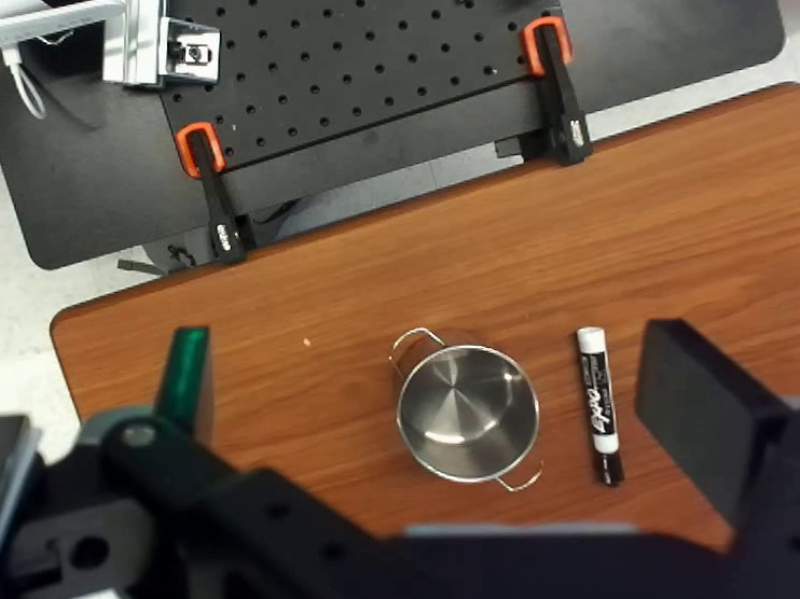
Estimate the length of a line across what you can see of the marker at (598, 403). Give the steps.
Physical size ~ 12.6 cm
Endpoints: (589, 328), (609, 486)
Size in the image = sqrt((609 - 589)**2 + (486 - 328)**2) = 159 px
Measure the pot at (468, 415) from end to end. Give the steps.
Physical size ~ 10.4 cm
Endpoints: (396, 411), (538, 406)
Size in the image = sqrt((538 - 396)**2 + (411 - 406)**2) = 142 px
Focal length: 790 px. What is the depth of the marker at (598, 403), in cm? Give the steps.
Depth = focal length * physical size / size in the image = 790 * 12.6 / 159 = 62.6 cm
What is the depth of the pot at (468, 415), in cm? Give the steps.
Depth = focal length * physical size / size in the image = 790 * 10.4 / 142 = 57.9 cm
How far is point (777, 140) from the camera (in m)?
0.590
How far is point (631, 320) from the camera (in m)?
0.607
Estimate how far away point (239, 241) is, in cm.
63.0
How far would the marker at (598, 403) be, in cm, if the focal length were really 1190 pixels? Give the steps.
Depth = focal length * physical size / size in the image = 1190 * 12.6 / 159 = 94.3 cm
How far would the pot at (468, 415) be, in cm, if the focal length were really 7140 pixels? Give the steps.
Depth = focal length * physical size / size in the image = 7140 * 10.4 / 142 = 522.9 cm
